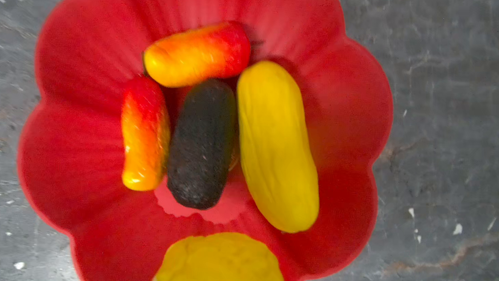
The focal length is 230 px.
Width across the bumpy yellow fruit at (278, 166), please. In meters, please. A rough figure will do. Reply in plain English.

A gripper closing on the bumpy yellow fruit at (278, 166) needs an opening of about 0.05 m.

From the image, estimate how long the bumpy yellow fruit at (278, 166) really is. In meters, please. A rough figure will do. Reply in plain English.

The longest side of the bumpy yellow fruit at (278, 166) is approximately 0.12 m.

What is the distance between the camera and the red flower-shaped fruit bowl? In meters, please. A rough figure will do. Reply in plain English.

The distance from the camera to the red flower-shaped fruit bowl is 0.19 m.

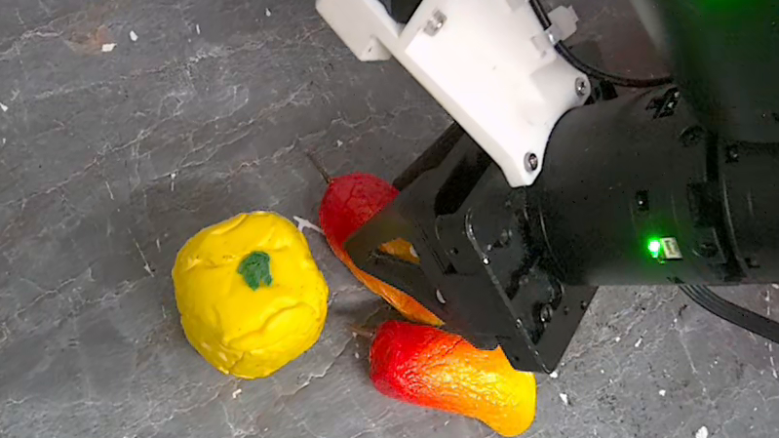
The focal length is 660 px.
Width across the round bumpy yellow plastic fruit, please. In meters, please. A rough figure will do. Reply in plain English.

A gripper closing on the round bumpy yellow plastic fruit needs an opening of about 0.06 m.

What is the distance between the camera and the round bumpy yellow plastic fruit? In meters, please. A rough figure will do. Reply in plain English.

The distance from the camera to the round bumpy yellow plastic fruit is 0.25 m.

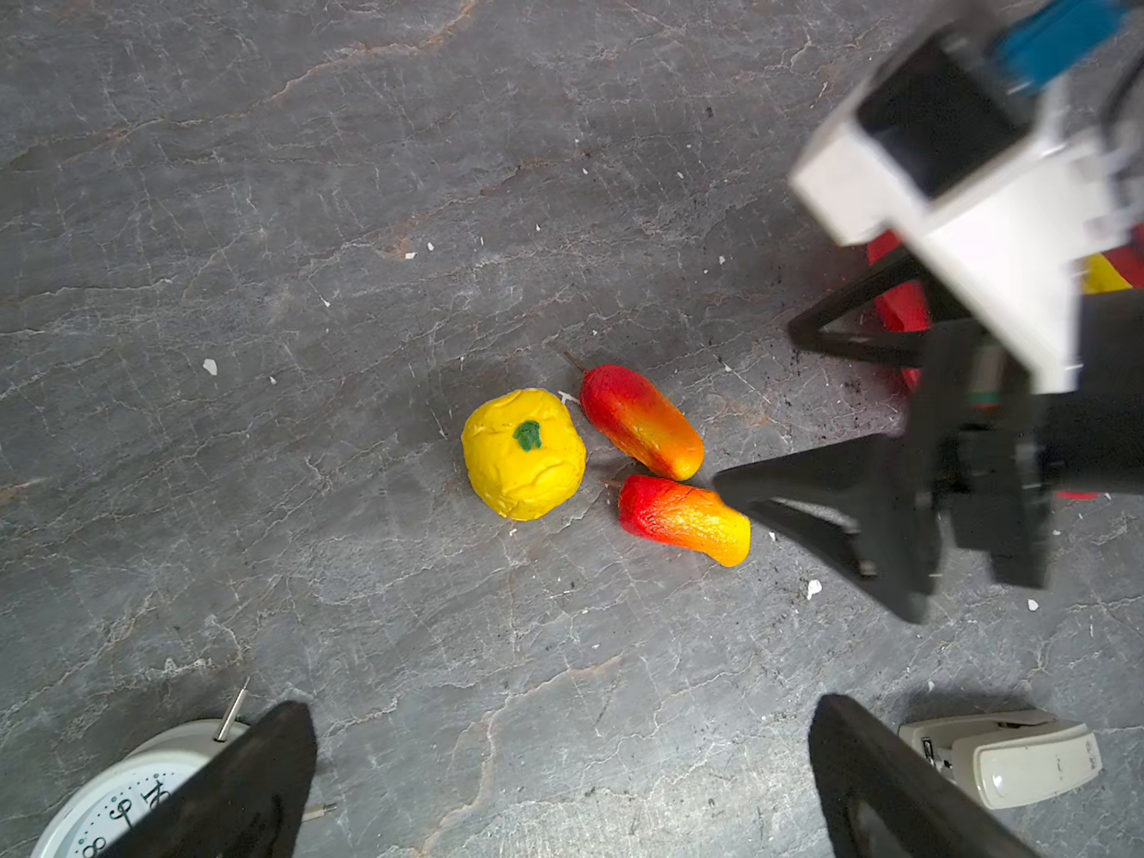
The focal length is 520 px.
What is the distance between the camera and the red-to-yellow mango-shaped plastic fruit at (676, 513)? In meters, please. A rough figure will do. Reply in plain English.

The distance from the camera to the red-to-yellow mango-shaped plastic fruit at (676, 513) is 0.29 m.

